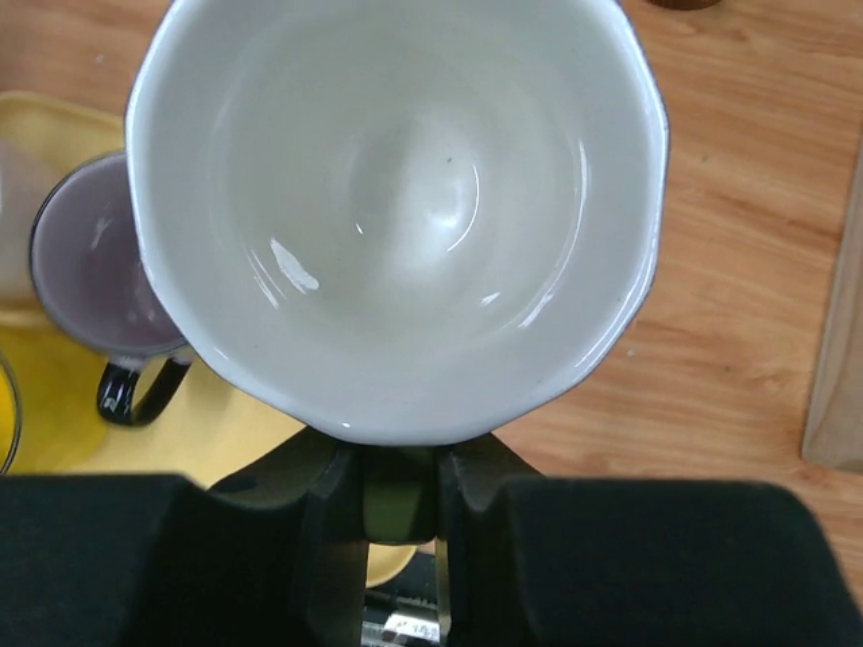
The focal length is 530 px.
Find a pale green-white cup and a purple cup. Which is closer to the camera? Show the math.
Pale green-white cup: pixel (398, 202), depth ≈ 11.3 cm
Purple cup: pixel (95, 270), depth ≈ 23.3 cm
Comparison: 11.3 < 23.3
Closer to the camera: pale green-white cup
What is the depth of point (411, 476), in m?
0.099
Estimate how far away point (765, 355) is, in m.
0.332
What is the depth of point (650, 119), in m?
0.081
